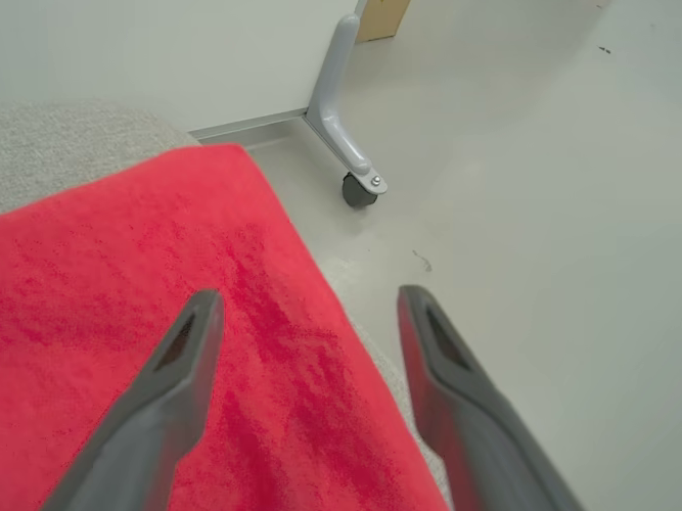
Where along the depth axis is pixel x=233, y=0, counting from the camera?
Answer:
0.615 m
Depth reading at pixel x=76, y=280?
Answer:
0.188 m
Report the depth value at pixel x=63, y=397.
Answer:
0.162 m
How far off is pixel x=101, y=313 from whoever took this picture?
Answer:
0.185 m
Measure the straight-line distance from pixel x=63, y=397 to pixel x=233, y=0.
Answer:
0.583 m
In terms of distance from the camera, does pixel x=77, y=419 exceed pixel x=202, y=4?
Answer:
No
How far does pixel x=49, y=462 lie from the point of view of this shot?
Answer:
0.147 m
